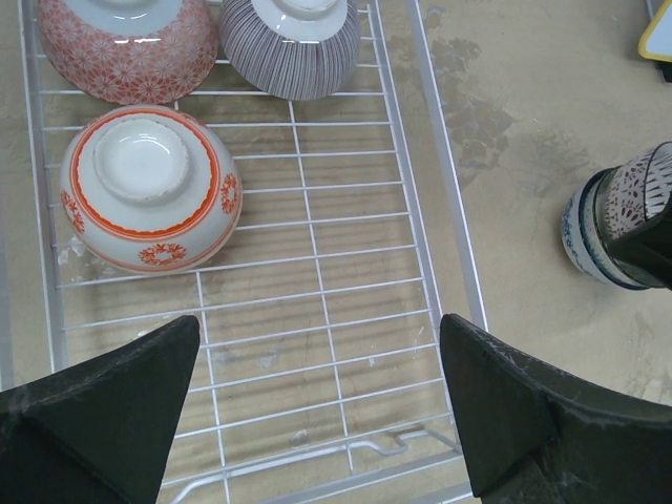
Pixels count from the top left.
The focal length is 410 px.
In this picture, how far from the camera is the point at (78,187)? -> Maybe 0.227 m.
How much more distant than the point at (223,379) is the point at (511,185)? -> Estimated 0.105 m.
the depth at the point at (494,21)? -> Somewhere near 0.449 m.
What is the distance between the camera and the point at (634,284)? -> Maybe 0.353 m.
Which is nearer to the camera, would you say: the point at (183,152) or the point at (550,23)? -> Pretty sure it's the point at (183,152).
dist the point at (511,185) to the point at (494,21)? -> That's roughly 0.190 m.
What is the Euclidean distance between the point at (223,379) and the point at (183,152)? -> roughly 0.176 m
